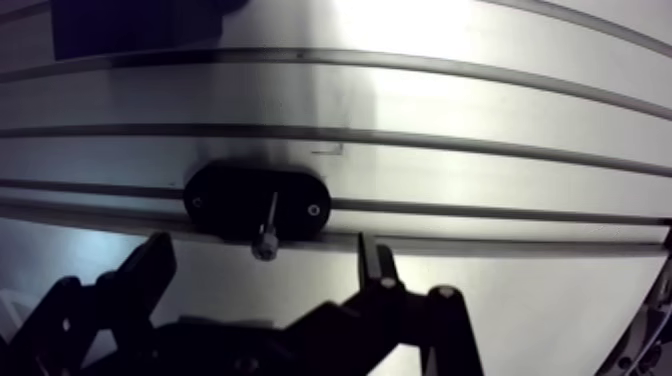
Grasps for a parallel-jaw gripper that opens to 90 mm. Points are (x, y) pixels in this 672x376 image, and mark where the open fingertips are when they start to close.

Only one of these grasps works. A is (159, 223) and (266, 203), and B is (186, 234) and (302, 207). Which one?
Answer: B

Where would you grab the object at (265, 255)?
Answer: [[236, 237], [300, 194]]

